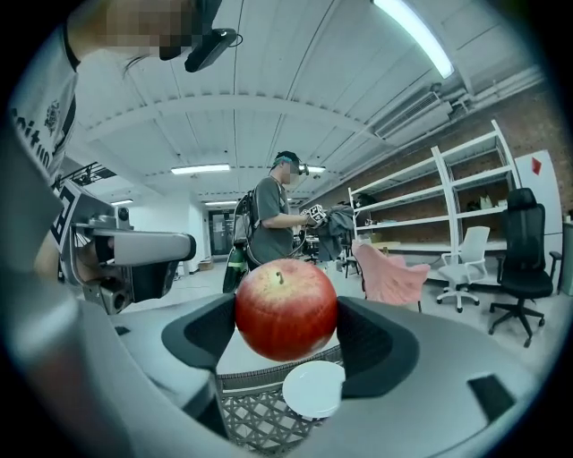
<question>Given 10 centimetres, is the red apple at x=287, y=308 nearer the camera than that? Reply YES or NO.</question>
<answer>YES</answer>
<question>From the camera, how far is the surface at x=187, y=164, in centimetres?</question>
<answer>The camera is 253 centimetres from the surface at x=187, y=164.</answer>
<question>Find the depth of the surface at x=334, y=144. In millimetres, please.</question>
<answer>Its depth is about 2576 millimetres.</answer>
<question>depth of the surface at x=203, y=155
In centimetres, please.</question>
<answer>About 238 centimetres from the camera.</answer>
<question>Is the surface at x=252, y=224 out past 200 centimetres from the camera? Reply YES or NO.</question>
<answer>NO</answer>
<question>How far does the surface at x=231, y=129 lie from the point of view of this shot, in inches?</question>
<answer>About 74 inches.</answer>
